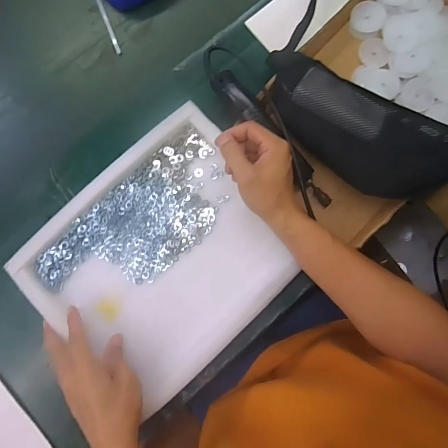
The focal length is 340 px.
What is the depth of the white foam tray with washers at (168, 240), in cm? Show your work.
Endpoints: (32, 305), (220, 130)
Actual size ~ 36.6 cm
Size in pixels = sqrt((220 - 32)**2 + (305 - 130)**2) = 257 px
Distance = focal length * actual size / size in pixels = 340 * 36.6 / 257 = 48.4 cm
